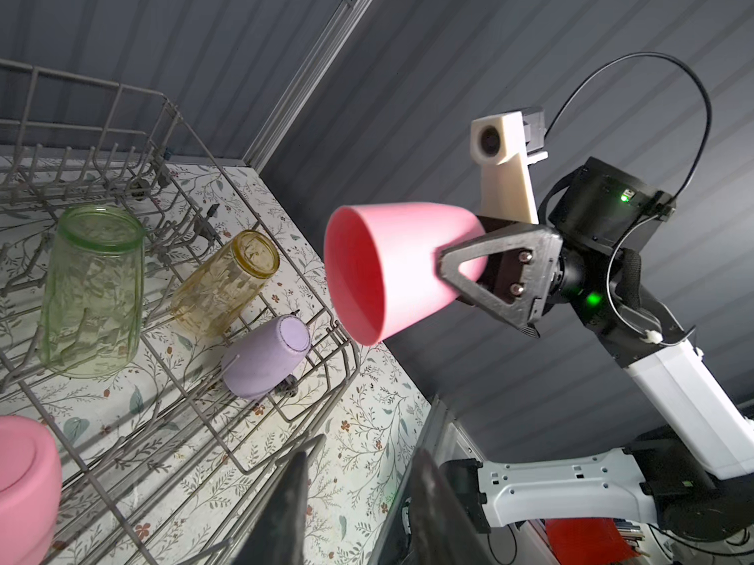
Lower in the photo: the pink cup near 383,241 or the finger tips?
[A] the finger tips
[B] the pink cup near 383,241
A
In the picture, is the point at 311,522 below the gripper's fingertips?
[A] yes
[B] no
A
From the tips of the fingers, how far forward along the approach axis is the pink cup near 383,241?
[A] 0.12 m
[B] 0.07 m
A
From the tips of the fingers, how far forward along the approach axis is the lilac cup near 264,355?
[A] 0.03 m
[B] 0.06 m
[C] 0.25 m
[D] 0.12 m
C
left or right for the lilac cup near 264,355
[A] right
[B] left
B
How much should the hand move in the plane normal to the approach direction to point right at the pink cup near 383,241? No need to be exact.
0.01 m right, then 0.02 m up
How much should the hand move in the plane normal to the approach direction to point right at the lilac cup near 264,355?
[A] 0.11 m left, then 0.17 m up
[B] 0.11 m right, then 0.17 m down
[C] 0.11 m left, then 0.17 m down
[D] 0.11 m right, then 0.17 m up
C
